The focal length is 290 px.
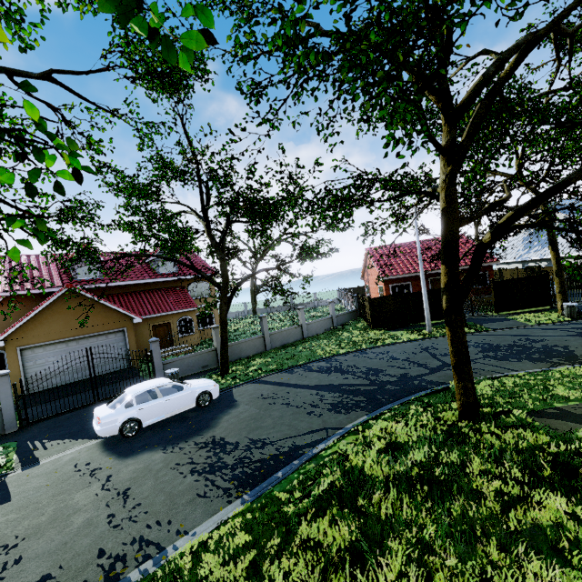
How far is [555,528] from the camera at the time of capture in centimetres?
432

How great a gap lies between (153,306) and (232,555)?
2159 cm

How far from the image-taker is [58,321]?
54.3 ft

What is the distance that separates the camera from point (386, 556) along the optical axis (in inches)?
160

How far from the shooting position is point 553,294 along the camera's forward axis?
2147cm

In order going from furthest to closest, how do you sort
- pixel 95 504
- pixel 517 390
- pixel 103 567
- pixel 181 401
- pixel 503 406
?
pixel 181 401 > pixel 517 390 > pixel 503 406 > pixel 95 504 > pixel 103 567

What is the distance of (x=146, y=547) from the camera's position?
5500 millimetres

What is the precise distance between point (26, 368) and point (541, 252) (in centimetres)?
4602

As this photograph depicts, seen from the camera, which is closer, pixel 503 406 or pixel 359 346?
pixel 503 406

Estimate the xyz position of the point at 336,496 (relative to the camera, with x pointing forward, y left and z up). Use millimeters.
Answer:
(5809, -899, -4111)

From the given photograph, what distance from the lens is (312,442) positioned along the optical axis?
830cm

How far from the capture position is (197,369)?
17328 mm

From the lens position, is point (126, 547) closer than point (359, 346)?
Yes

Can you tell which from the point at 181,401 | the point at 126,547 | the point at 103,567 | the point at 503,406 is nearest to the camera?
the point at 103,567

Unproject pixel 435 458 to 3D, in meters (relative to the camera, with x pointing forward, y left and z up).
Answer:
(6.59, -3.26, -3.80)

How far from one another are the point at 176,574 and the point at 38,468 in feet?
23.5

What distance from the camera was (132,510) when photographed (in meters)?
6.53

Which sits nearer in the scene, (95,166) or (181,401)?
(181,401)

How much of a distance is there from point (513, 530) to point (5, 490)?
1198 cm

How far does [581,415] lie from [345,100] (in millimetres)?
9813

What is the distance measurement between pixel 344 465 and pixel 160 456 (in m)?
5.45

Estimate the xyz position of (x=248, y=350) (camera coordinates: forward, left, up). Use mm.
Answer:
(19703, 2863, -4033)

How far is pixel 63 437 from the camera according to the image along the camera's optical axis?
10773 millimetres
